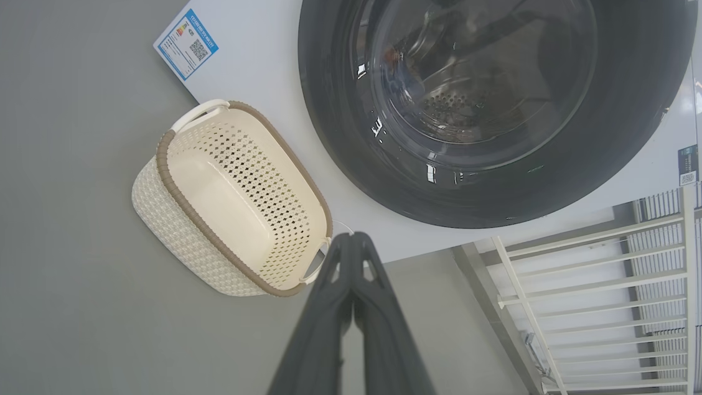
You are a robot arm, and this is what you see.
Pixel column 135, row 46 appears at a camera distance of 0.495 metres.
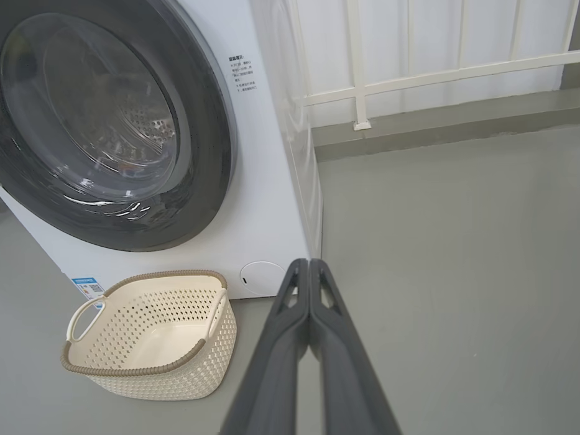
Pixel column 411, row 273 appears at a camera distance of 0.653 metres.
